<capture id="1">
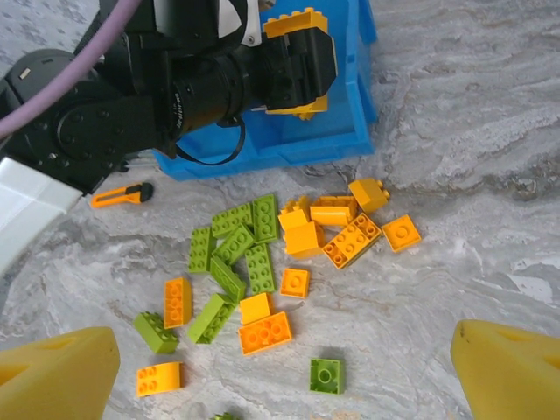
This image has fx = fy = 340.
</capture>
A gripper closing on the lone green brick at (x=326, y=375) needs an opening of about 3.6 centimeters.
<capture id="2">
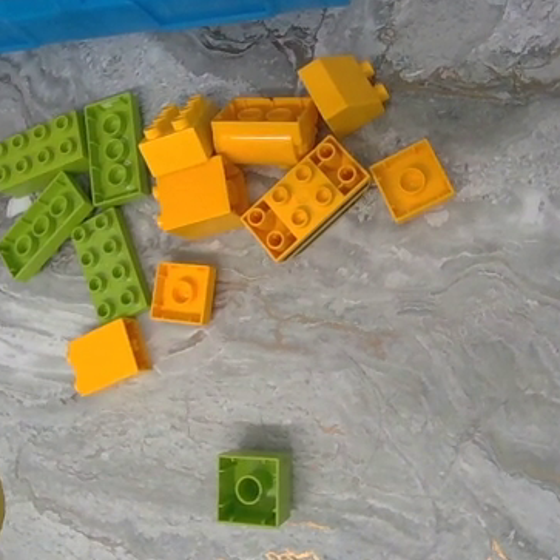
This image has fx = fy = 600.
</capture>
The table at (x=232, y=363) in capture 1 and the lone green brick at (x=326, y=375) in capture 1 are 12.7 centimeters apart.
